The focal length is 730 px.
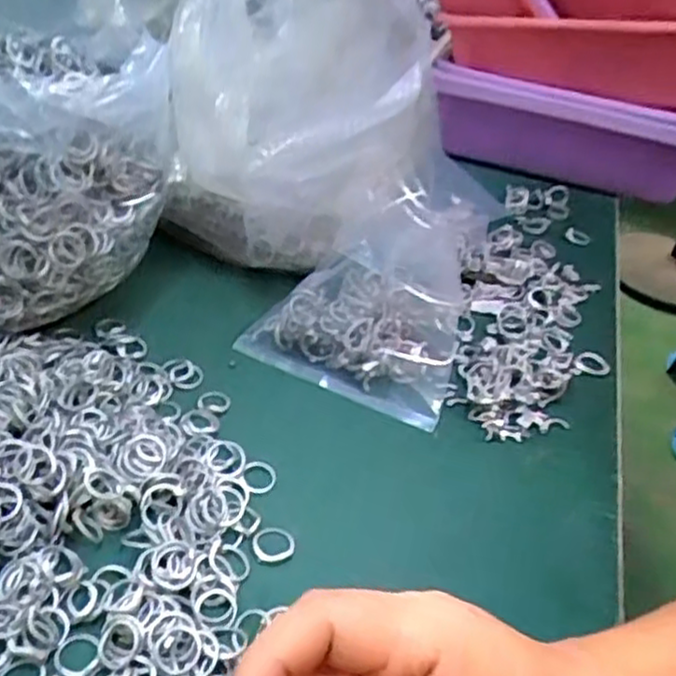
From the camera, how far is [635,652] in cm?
25.5

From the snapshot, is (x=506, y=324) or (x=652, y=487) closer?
(x=506, y=324)

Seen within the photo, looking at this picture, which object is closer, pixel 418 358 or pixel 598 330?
pixel 418 358

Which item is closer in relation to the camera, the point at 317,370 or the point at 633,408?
the point at 317,370

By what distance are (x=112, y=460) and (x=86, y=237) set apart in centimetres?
14.1

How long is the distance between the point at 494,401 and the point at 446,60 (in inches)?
15.09

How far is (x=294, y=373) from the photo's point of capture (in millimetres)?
494

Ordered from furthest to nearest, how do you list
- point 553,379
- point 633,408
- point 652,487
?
1. point 633,408
2. point 652,487
3. point 553,379

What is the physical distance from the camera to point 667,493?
1.37 m

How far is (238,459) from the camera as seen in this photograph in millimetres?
418

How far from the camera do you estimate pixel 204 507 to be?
38.2 cm

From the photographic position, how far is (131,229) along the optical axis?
1.535 ft

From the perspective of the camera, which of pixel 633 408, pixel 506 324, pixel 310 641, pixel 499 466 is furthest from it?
pixel 633 408

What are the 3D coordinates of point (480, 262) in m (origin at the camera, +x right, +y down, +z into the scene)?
(0.113, -0.059, 0.595)

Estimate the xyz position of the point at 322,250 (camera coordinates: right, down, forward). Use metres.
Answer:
(-0.012, -0.065, 0.557)

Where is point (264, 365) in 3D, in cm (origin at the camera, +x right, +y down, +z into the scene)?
(-5.0, 1.9, 49.7)

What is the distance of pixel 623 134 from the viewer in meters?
0.66

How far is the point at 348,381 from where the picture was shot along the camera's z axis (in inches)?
18.96

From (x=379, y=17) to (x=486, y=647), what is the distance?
43.3cm

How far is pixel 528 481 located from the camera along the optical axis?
43.4 centimetres

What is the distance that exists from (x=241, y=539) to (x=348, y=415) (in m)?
0.12

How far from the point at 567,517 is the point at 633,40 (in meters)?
0.40

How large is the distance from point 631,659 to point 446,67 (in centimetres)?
57.4
